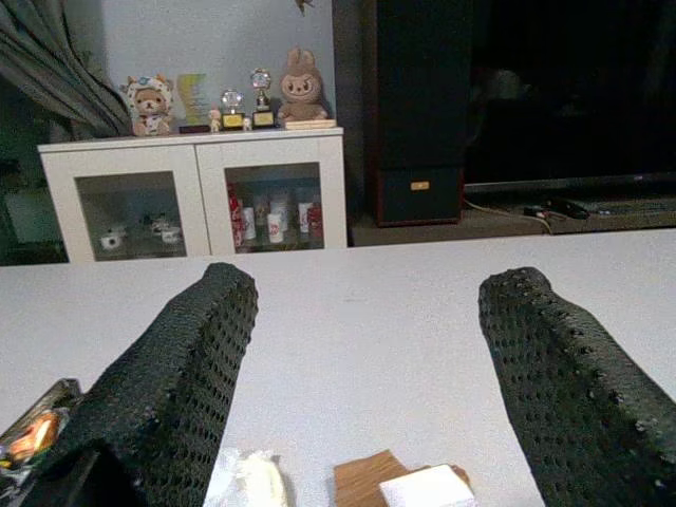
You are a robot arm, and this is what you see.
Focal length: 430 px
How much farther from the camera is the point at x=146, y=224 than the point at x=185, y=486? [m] 1.069
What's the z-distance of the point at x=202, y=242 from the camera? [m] 1.127
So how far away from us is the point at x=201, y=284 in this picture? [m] 0.091
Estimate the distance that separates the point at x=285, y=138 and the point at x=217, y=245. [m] 0.332
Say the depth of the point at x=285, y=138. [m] 1.059
